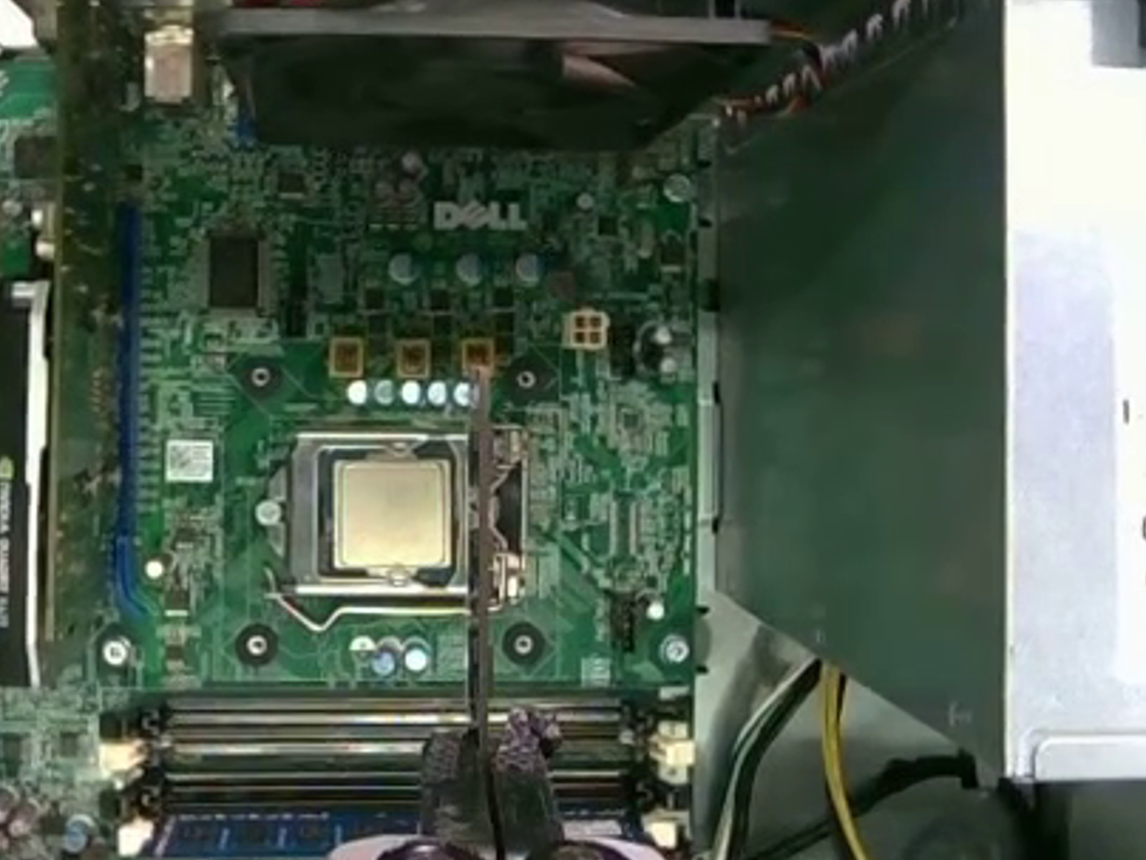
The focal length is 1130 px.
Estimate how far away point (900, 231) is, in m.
0.221
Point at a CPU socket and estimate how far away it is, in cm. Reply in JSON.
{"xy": [375, 500], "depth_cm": 31.4}
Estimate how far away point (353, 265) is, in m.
0.321
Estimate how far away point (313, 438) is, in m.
0.314
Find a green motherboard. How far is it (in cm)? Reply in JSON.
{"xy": [163, 364], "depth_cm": 31.7}
